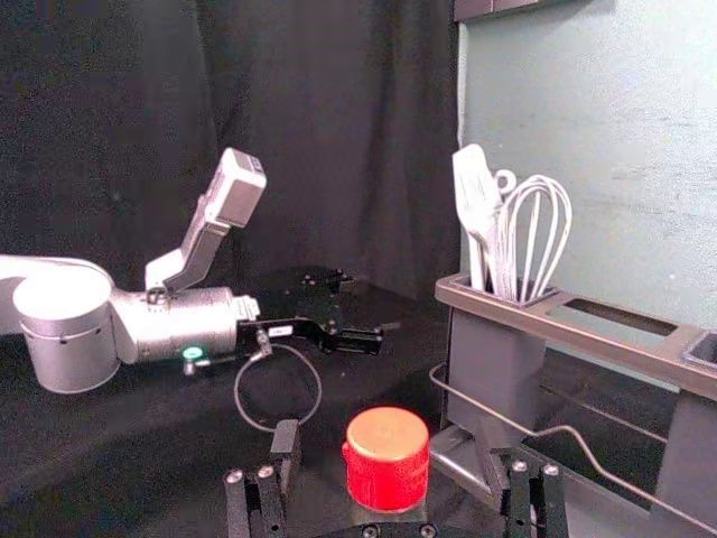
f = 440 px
1. What is the depth value of the point at (258, 392), in millimetres? Digits only.
482
2. What is the depth value of the point at (99, 28), in millimetres? Digits only.
633
3. What is the depth value of the point at (584, 373), in millimetres? Digits only.
508
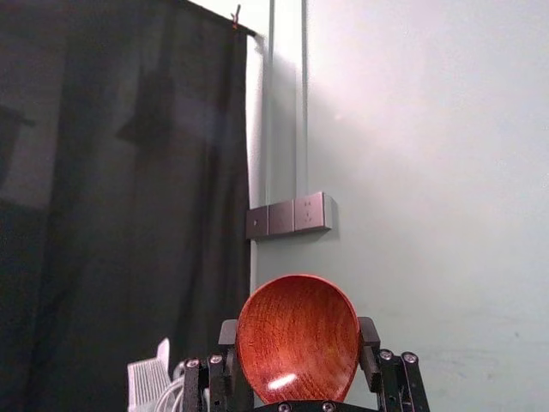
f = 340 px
4. What is the depth value of the point at (266, 247), in millimetres? Digits only.
935
5. What is the depth value of the point at (45, 211), in millimetres? Digits only.
730
6. What is the depth value of the point at (458, 317), in millimetres? Digits only.
604
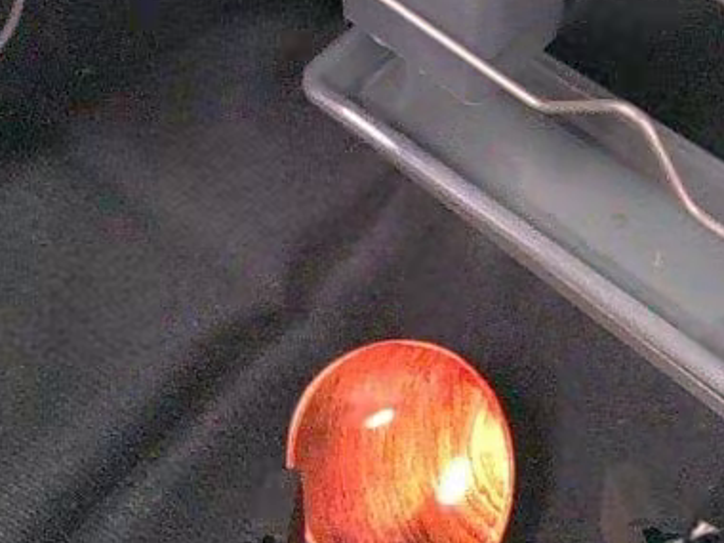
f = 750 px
7. What is the depth value of the point at (281, 500), in millimetres? Digits only.
151
8. What is the depth value of the point at (442, 20), in millimetres? Digits only.
197
9. What is the depth value of the point at (563, 517), in millimetres? Digits only.
219
